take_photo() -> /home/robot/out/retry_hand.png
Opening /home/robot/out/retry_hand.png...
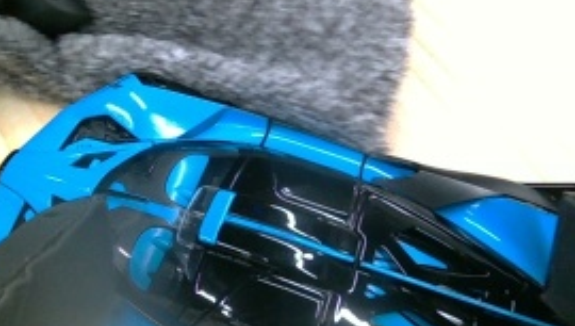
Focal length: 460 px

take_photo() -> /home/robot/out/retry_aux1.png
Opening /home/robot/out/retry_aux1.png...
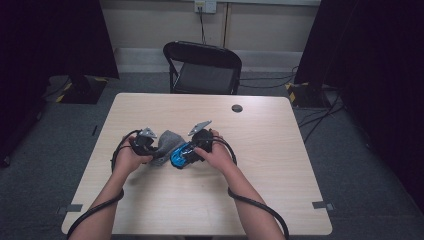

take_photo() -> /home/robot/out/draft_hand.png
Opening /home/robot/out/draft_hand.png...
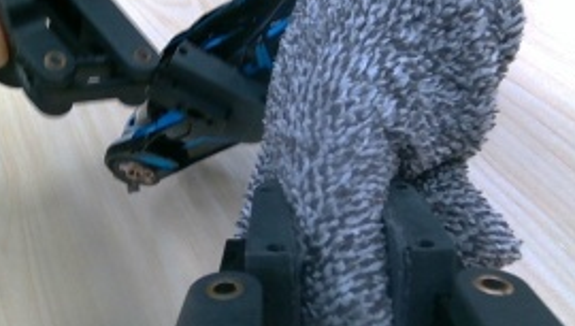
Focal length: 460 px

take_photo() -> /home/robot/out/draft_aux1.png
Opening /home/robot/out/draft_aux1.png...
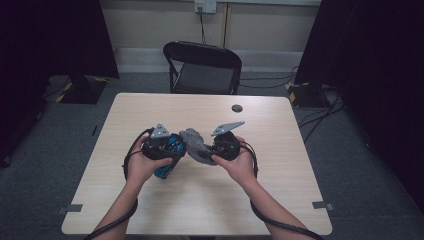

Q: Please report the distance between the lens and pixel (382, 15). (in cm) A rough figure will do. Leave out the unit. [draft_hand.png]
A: 10
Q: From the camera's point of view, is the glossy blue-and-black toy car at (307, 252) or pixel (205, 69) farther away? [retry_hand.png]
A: pixel (205, 69)
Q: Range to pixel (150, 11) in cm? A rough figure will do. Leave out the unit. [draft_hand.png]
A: 38
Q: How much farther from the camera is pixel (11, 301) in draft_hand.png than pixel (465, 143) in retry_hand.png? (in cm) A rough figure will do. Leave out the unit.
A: 11
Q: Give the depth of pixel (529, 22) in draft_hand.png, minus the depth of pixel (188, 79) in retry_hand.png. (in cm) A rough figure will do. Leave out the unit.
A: 17
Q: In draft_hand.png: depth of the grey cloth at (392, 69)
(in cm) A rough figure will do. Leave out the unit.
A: 9
